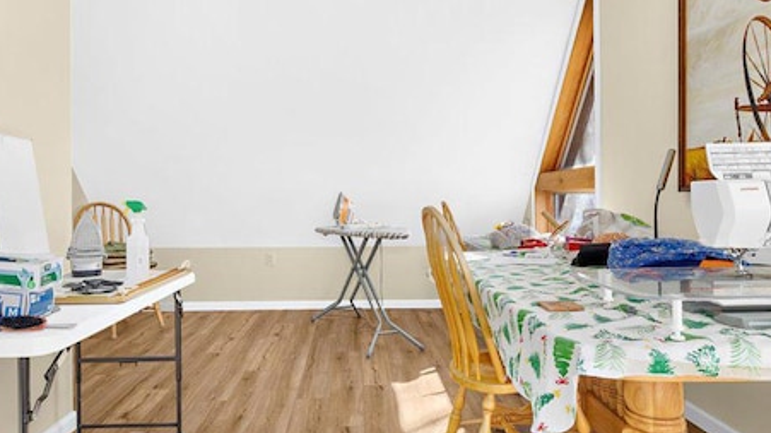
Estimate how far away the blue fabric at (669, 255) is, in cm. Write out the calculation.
Endpoints: (607, 256), (729, 252)
Physical size ≈ 34.5 cm
Size in the image = √((729 - 607)² + (256 - 252)²) = 122 px
Focal length ≈ 530 px
Distance = focal length · physical size / size in the image = 530 · 34.5 / 122 = 149.9 cm
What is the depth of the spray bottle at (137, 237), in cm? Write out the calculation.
Endpoints: (138, 201), (137, 283)
Physical size ≈ 28.3 cm
Size in the image = √((138 - 137)² + (283 - 201)²) = 82 px
Distance = focal length · physical size / size in the image = 530 · 28.3 / 82 = 182.9 cm
